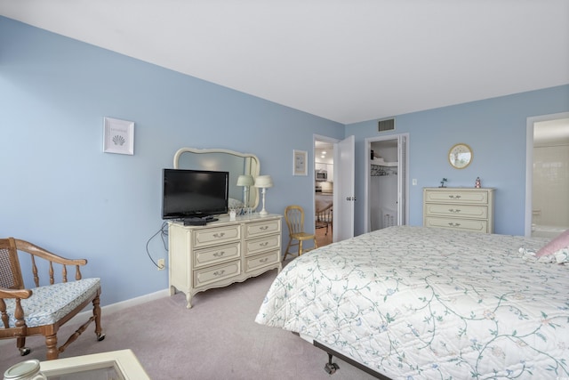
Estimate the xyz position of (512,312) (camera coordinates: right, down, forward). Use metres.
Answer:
(0.92, 0.49, 1.00)

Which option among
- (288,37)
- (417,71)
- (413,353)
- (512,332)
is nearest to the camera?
(512,332)

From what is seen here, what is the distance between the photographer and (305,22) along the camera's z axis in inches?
76.9

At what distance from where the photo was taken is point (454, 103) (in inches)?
154

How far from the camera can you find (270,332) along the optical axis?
6.70ft

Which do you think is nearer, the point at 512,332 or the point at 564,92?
the point at 512,332

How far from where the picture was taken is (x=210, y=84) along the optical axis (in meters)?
3.10

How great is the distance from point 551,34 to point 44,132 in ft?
14.2

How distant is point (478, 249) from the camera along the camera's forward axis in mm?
1877

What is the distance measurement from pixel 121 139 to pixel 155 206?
74 cm

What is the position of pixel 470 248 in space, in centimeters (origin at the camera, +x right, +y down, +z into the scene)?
(142, 45, 191)

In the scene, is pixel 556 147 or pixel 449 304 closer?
pixel 449 304

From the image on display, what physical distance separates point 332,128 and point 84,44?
3.90 m

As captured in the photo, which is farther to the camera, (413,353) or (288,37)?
(288,37)

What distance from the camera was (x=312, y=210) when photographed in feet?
14.9

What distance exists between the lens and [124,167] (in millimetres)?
2463

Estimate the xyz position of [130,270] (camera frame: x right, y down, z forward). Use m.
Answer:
(-1.55, 0.80, 2.51)

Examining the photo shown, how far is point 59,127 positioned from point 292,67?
224 cm

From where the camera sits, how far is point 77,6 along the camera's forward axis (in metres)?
1.82

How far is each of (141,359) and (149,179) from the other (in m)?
1.63

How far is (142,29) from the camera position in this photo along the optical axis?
6.81ft

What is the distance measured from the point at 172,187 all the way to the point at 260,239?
1.19m

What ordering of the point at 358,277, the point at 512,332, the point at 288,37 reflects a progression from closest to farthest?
the point at 512,332 < the point at 358,277 < the point at 288,37
